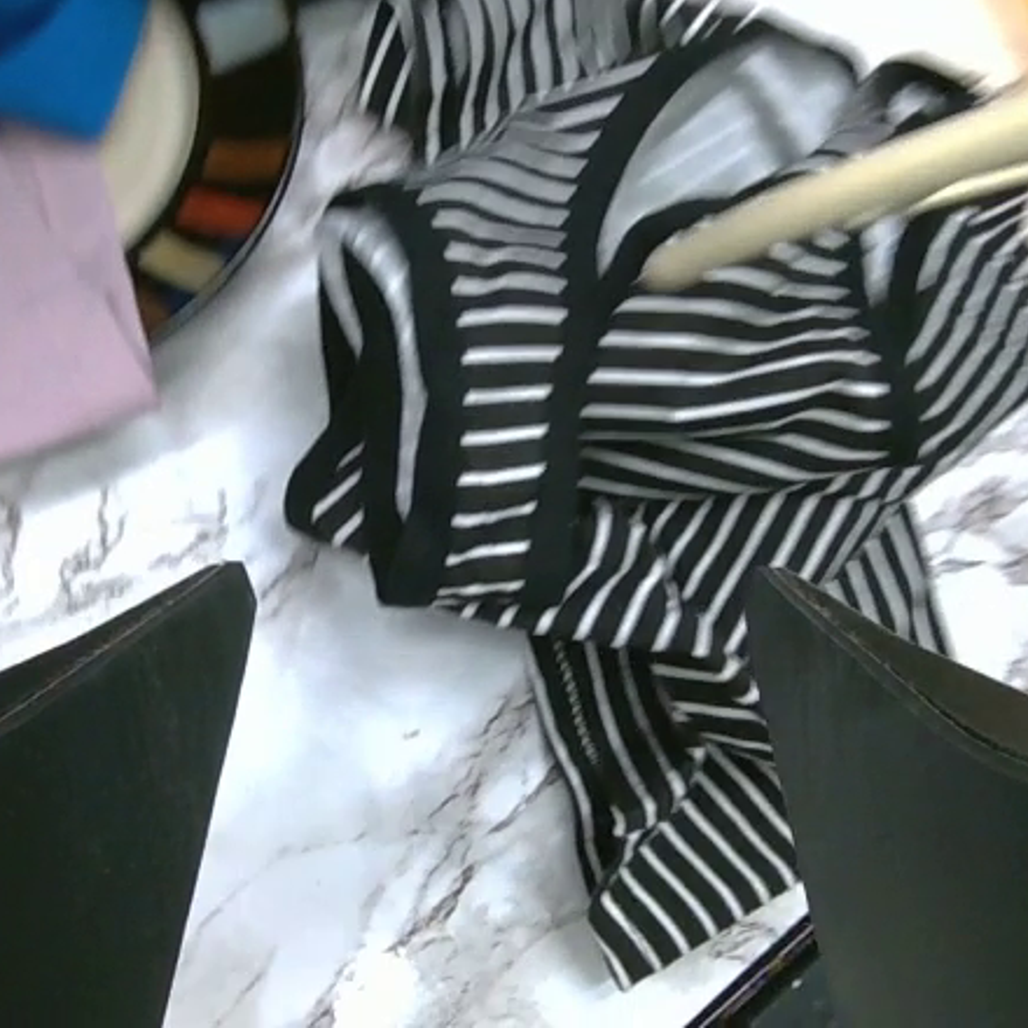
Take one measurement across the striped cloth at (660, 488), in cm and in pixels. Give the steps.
Real span ≈ 20.1 cm
Edges: (327, 382), (926, 574)
Span in the image = √((926 - 327)² + (574 - 382)²) = 629 px
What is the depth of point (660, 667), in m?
0.26
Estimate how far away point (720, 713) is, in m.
0.24
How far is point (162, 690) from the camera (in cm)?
11.6
